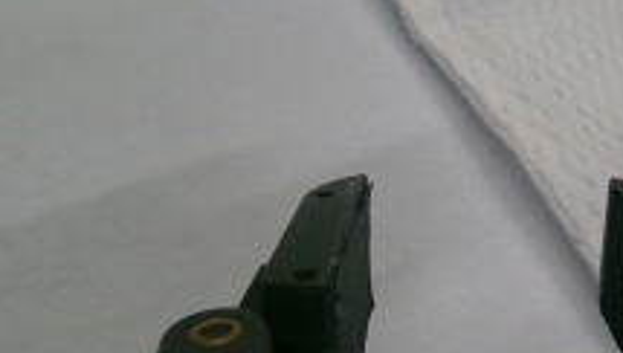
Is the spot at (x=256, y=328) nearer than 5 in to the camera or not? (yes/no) Yes
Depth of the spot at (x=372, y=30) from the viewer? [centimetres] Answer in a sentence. The camera sees the spot at (x=372, y=30) at a depth of 16.7 cm.
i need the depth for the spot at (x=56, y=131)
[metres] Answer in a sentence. The depth of the spot at (x=56, y=131) is 0.144 m.
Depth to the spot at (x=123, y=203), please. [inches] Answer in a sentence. The estimated depth of the spot at (x=123, y=203) from the camera is 5.5 in.
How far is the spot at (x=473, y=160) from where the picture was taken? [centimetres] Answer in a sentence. From the lens, the spot at (x=473, y=160) is about 15.7 cm away.
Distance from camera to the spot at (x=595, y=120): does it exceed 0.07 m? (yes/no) Yes
